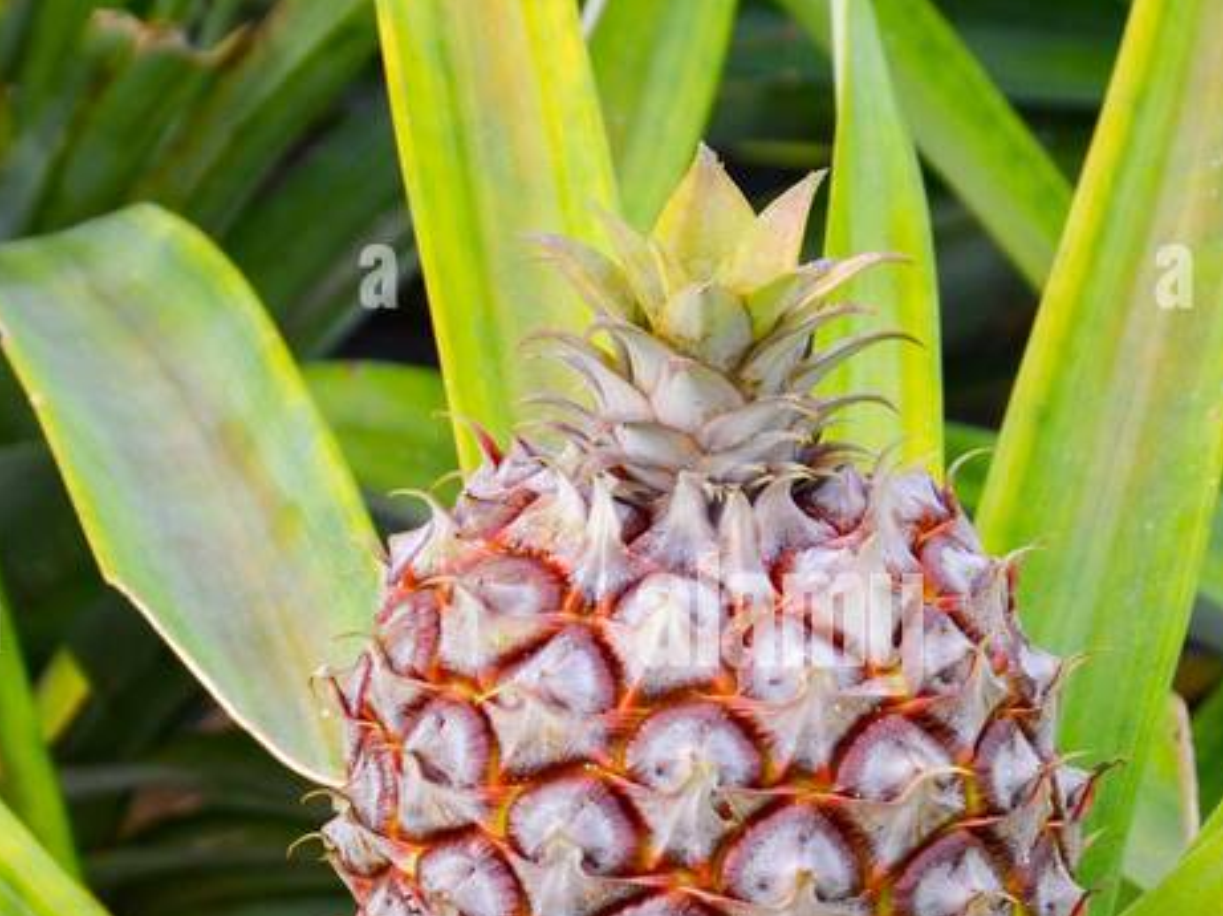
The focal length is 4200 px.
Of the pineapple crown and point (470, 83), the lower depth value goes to the pineapple crown.
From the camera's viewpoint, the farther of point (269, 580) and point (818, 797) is point (269, 580).
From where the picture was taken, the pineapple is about 26 inches away.
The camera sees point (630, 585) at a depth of 27 inches.
